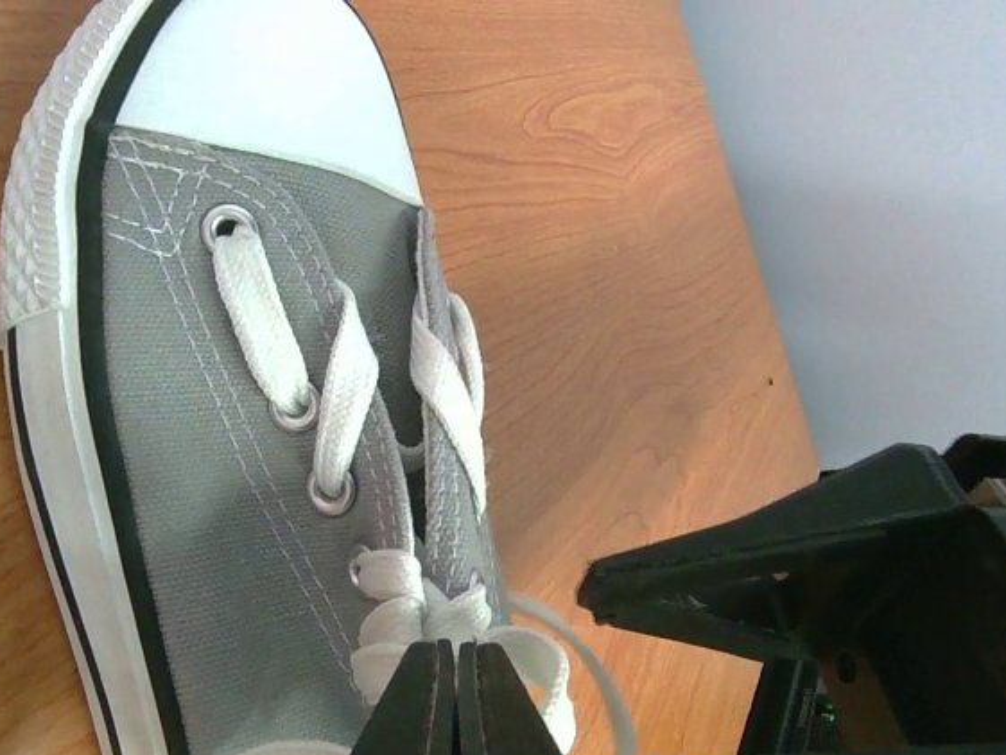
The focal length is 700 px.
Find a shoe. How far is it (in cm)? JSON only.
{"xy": [237, 341], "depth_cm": 12.5}
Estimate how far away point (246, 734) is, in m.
0.117
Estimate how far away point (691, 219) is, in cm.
45.7
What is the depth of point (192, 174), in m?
0.121
